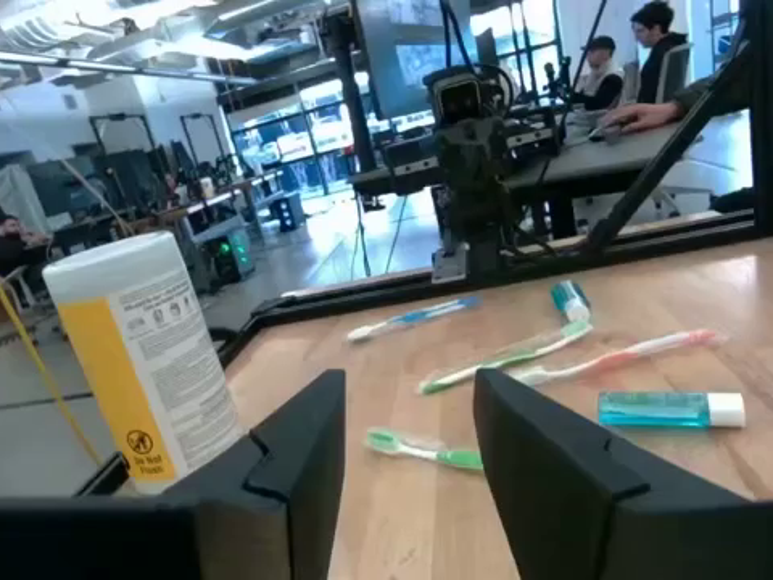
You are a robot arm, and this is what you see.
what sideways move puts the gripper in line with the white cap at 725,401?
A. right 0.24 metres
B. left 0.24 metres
A
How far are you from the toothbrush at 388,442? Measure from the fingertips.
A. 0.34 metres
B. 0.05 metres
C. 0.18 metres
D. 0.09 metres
A
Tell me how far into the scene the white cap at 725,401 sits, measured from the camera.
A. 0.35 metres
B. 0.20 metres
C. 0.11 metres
A
